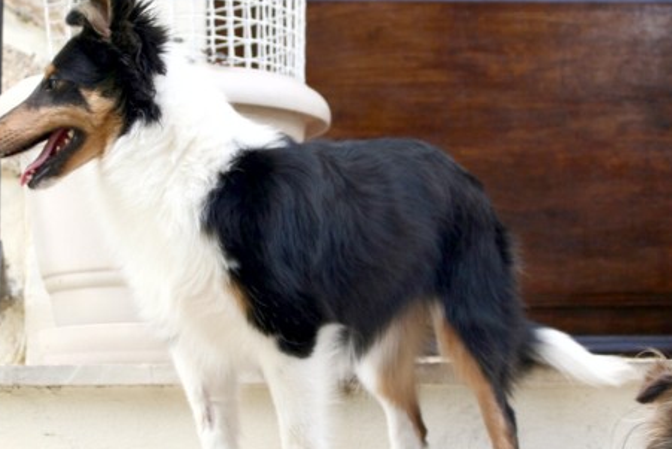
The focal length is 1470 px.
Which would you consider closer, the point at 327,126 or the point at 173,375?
the point at 173,375

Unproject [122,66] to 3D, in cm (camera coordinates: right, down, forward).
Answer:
(-41, -30, 282)

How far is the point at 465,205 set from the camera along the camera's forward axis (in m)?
3.26

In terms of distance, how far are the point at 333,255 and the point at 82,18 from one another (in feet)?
2.22

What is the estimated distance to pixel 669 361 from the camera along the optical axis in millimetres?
3037

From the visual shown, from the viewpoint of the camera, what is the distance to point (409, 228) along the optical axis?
312cm

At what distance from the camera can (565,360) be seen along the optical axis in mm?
3152

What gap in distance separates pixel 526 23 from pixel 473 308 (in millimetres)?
1406

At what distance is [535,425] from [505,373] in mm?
186

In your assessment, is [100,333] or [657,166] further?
[657,166]

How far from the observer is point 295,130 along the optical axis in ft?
11.4

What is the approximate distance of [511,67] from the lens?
4314 millimetres

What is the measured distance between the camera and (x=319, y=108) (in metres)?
3.49

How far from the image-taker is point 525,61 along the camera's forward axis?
4320 mm

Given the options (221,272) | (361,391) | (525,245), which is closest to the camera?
(221,272)

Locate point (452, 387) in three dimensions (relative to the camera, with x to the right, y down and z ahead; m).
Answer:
(0.25, 0.36, 3.24)

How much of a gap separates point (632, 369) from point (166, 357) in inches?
40.9

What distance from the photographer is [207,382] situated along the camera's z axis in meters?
2.94

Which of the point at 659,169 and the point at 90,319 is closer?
the point at 90,319

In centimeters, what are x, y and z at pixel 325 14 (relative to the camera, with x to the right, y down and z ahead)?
(-3, -61, 426)

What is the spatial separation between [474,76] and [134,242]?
65.5 inches

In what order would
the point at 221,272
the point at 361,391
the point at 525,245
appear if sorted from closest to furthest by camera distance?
the point at 221,272 < the point at 361,391 < the point at 525,245

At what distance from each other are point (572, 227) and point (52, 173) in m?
1.95
